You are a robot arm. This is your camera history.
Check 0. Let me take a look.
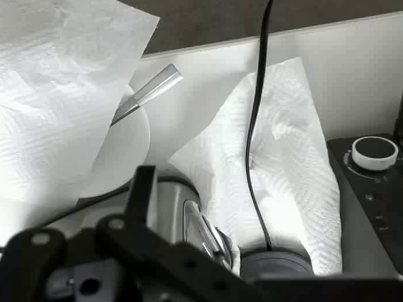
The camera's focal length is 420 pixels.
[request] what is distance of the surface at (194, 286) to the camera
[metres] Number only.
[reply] 0.086
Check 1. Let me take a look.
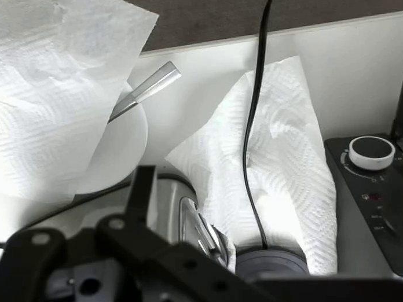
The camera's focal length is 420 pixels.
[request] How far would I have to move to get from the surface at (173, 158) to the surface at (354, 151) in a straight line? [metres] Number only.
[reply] 0.195
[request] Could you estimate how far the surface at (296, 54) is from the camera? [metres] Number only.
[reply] 0.455
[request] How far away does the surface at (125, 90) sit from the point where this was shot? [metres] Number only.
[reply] 0.447
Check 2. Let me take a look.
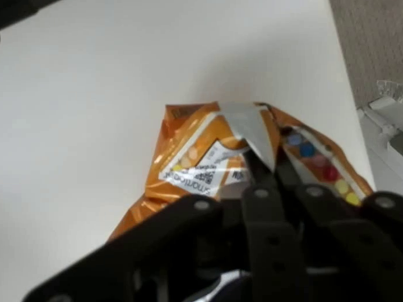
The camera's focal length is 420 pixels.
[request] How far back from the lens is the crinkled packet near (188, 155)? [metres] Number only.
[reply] 0.178
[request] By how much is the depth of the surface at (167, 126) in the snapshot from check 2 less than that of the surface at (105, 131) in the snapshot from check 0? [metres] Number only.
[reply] 0.238
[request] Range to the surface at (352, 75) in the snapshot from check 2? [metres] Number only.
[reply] 1.088
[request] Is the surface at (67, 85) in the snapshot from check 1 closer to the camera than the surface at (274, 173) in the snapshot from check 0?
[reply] Yes.
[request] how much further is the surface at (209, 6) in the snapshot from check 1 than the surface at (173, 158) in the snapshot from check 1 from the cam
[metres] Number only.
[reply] 0.691
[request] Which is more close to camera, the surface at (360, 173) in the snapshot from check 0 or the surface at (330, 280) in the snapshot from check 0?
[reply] surface at (330, 280) in the snapshot from check 0
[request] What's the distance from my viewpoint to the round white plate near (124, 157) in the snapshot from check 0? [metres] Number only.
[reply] 0.483
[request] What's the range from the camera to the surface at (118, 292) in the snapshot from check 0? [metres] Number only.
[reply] 0.118
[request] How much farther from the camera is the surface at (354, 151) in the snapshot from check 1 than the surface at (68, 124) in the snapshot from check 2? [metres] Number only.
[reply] 0.227
